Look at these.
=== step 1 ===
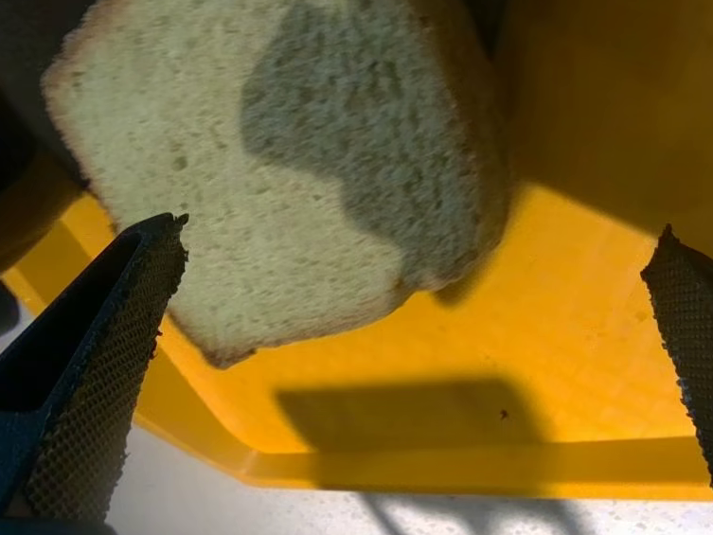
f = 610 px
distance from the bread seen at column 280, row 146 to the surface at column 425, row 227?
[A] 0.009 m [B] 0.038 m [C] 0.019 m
[B]
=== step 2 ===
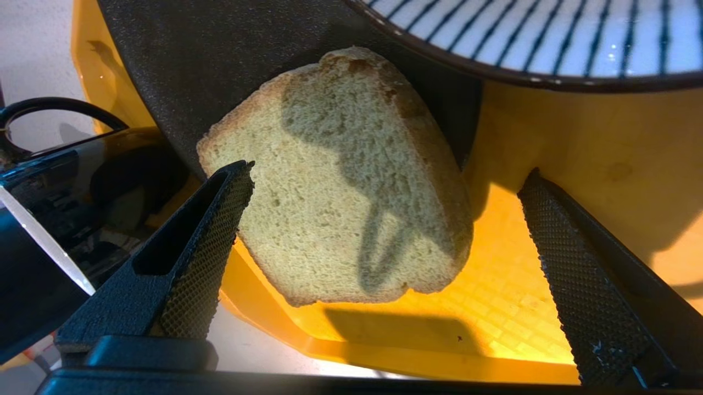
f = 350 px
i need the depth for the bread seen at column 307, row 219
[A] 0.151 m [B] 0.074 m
[A]
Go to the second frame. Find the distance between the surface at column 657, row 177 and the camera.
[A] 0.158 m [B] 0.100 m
[B]
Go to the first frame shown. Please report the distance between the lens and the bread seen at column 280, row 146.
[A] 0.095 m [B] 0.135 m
[B]
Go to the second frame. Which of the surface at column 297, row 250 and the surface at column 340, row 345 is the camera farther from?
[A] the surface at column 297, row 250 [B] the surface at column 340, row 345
[B]
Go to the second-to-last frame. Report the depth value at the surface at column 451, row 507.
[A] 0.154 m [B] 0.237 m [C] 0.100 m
[B]
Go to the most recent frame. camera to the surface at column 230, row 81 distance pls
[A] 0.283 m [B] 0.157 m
[B]
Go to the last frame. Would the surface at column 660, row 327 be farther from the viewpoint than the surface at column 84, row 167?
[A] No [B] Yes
[A]
